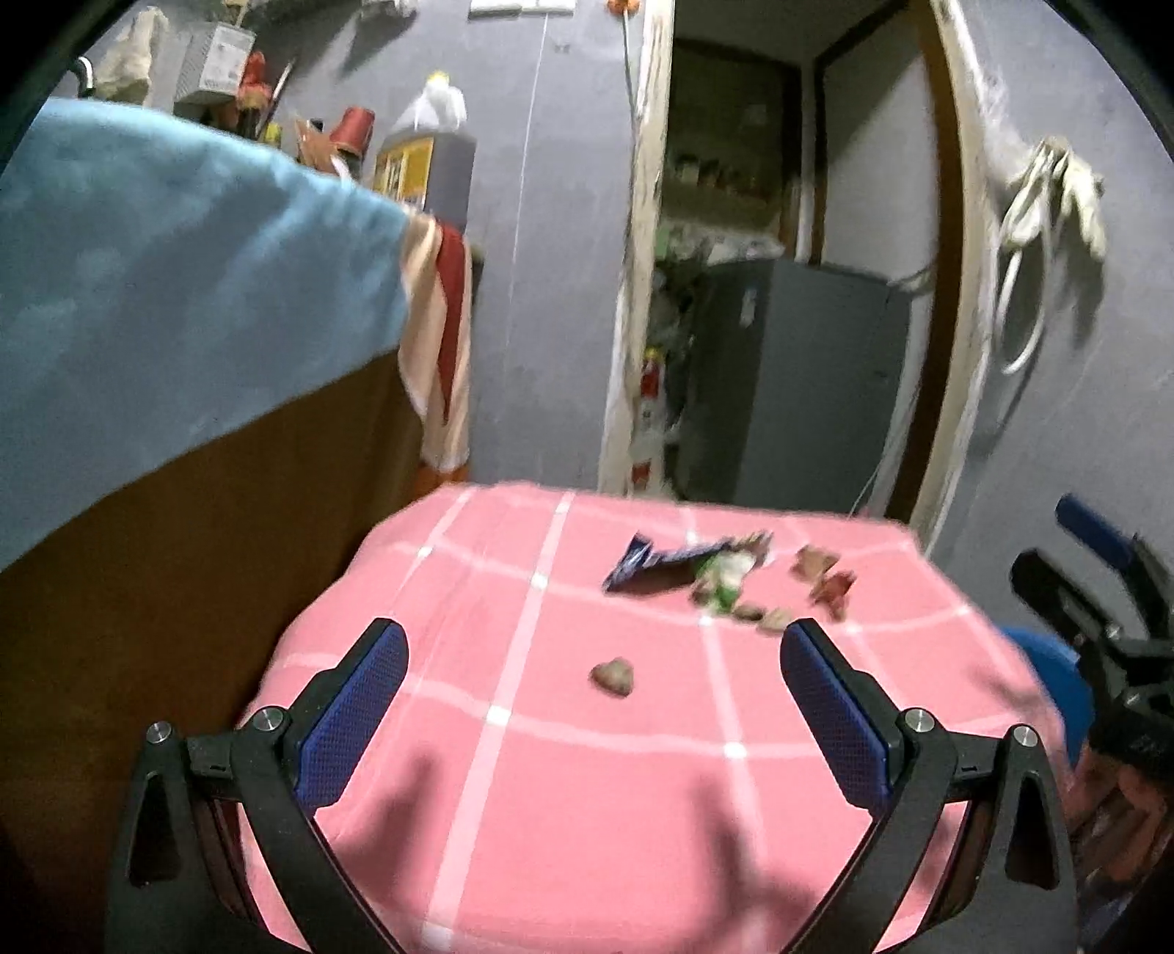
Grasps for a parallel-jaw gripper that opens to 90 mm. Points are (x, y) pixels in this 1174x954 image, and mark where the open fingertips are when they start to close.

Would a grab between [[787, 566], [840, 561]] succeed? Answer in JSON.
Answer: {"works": false, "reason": "slips"}

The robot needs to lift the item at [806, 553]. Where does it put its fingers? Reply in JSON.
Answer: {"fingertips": [[807, 578], [840, 561]]}

